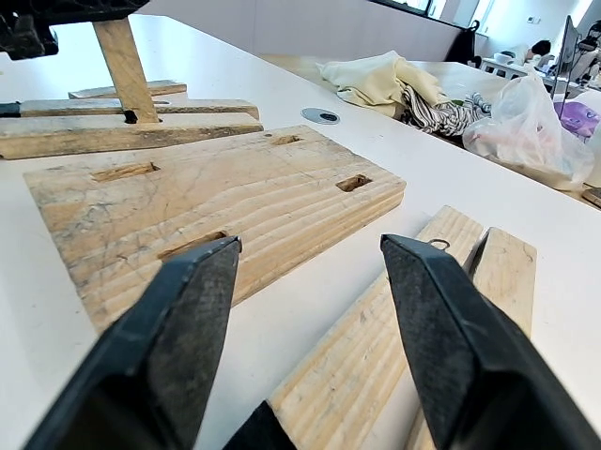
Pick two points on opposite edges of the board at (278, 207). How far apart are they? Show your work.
Actual size ≈ 23.1 cm
Edge pixels: (58, 249), (404, 184)
Apparent size = √((404 - 58)² + (249 - 184)²) = 352 px
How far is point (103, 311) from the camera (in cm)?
11.4
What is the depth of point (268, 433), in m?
0.10
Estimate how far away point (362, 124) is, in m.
0.42
